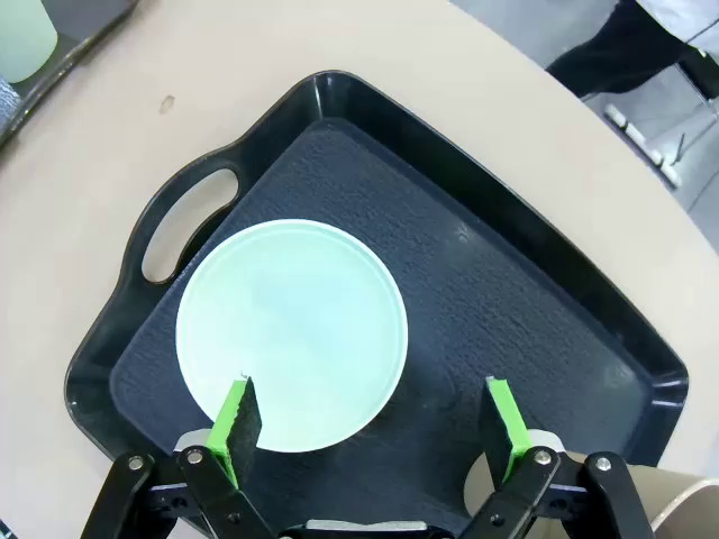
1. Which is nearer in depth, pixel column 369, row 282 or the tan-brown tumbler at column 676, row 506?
The tan-brown tumbler at column 676, row 506.
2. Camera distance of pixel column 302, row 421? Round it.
Approximately 19 centimetres.
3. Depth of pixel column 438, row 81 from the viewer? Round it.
Approximately 29 centimetres.
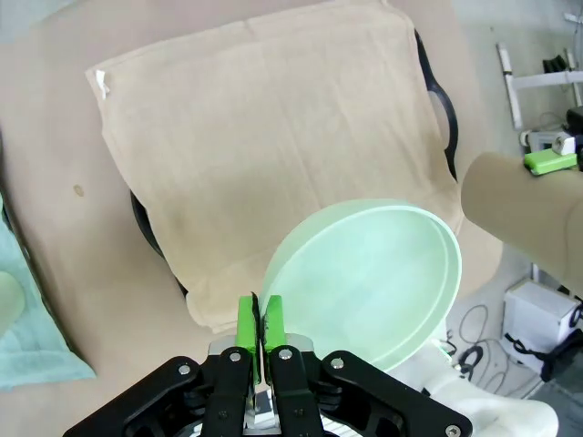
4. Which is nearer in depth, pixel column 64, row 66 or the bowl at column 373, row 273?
The bowl at column 373, row 273.
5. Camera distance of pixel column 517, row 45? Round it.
Approximately 136 centimetres.
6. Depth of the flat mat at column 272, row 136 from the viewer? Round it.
Approximately 38 centimetres.
